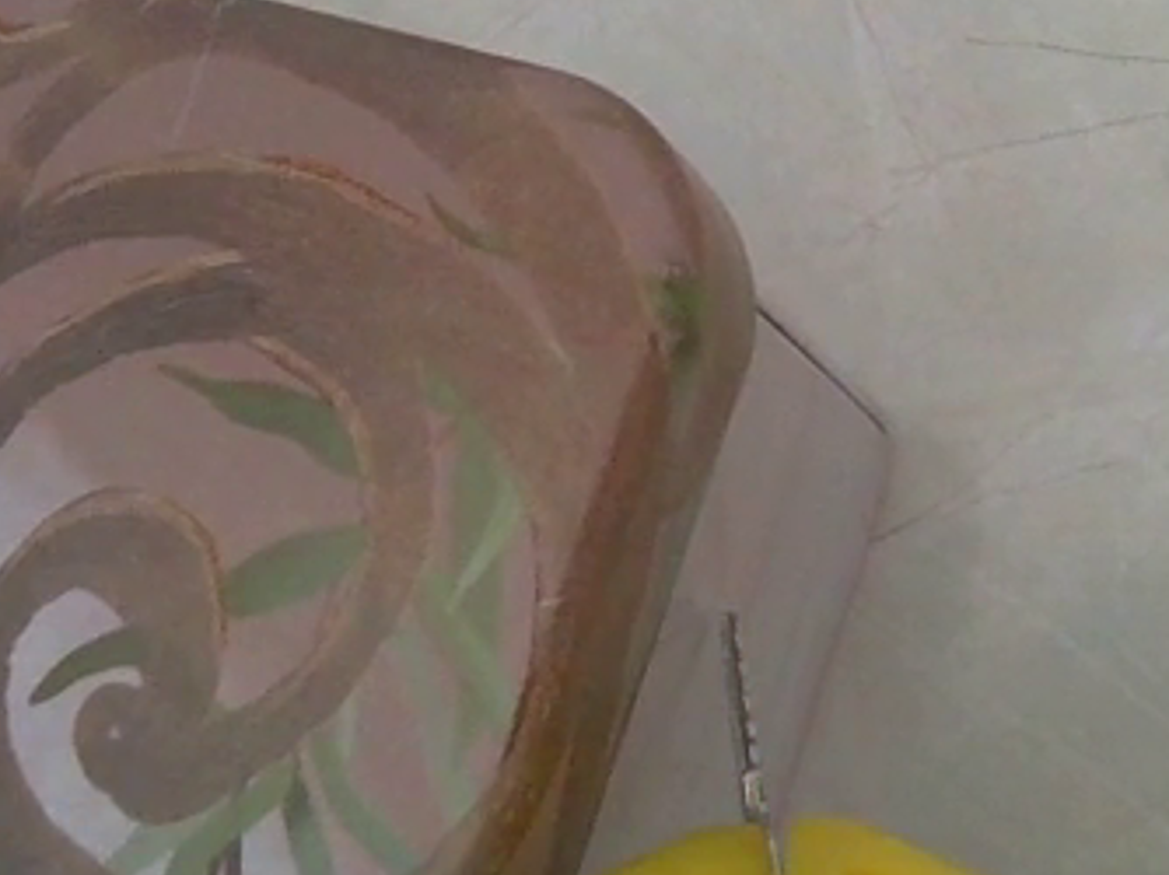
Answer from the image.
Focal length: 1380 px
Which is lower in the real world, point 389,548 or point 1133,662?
point 1133,662
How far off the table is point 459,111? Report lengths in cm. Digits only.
8.2
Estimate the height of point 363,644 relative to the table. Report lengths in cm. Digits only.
8.5
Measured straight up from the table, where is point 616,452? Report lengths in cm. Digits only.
8.1
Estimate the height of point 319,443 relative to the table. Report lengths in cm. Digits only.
8.5
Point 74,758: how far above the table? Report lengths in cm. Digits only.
8.7
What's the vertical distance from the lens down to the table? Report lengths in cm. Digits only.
15.9
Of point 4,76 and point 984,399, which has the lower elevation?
point 984,399
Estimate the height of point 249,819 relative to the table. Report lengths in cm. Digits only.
8.6
